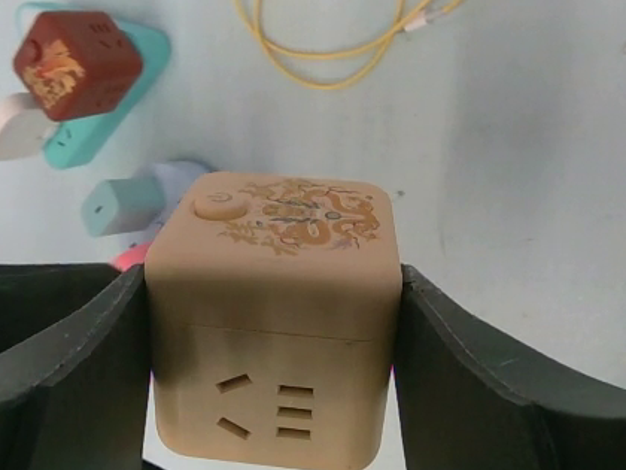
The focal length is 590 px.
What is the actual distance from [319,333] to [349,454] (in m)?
0.035

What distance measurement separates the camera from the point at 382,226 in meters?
0.138

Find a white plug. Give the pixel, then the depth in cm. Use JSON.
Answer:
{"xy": [11, 129], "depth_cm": 41.3}

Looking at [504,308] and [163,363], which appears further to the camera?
[504,308]

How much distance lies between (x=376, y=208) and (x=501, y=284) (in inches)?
7.64

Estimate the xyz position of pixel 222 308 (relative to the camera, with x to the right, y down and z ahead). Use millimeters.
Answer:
(-19, 15, 121)

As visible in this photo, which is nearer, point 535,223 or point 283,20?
point 535,223

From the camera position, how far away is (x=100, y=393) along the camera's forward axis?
0.093 metres

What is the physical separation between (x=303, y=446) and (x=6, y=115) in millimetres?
369

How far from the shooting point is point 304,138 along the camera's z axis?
1.226ft

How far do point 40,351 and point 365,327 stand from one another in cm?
6.1

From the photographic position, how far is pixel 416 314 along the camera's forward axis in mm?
114

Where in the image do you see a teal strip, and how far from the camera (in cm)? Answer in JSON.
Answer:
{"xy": [85, 138], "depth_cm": 45.7}

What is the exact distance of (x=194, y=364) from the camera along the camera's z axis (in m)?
0.127

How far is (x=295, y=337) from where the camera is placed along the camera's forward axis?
12.2 centimetres

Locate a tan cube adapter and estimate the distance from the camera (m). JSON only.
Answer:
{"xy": [274, 300], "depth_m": 0.119}

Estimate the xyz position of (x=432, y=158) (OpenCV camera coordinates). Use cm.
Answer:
(6.7, -4.3, 32.9)

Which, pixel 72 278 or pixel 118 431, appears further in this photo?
pixel 72 278

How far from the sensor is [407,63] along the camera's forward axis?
0.330 meters

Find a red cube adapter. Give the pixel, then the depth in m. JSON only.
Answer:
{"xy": [67, 67], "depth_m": 0.360}

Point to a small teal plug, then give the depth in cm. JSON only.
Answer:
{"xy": [122, 208], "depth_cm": 38.0}

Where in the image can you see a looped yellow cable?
(319, 17)

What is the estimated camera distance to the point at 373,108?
0.345 m
